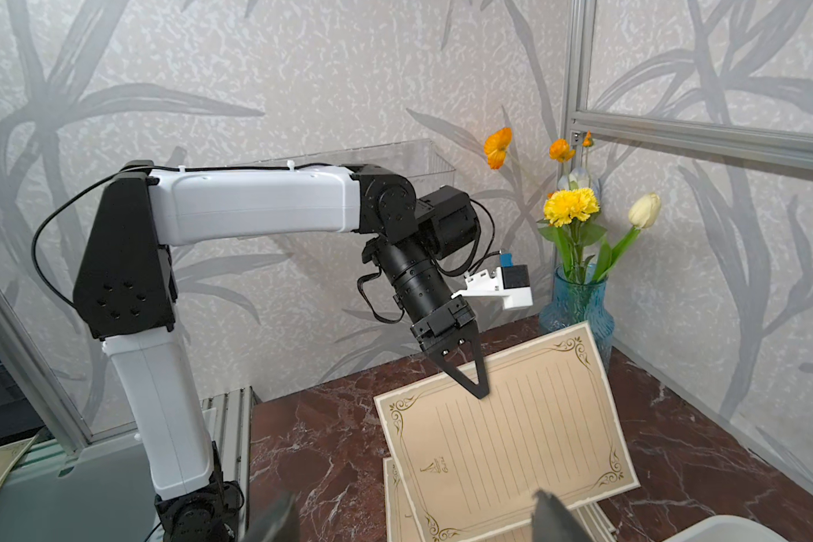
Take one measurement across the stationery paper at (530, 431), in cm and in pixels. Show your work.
True size ≈ 24.8 cm
Opposite edges: (404, 475), (613, 403)
Size in pixels = √((613 − 404)² + (475 − 403)²) = 221 px
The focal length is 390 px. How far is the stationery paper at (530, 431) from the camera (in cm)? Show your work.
Distance from the camera = focal length × true size / size in pixels = 390 × 24.8 / 221 = 43.8 cm
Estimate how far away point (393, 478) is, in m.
0.581
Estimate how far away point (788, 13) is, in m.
0.445
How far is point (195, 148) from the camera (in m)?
0.602
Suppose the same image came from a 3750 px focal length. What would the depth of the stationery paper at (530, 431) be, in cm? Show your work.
Distance from the camera = focal length × true size / size in pixels = 3750 × 24.8 / 221 = 420.8 cm
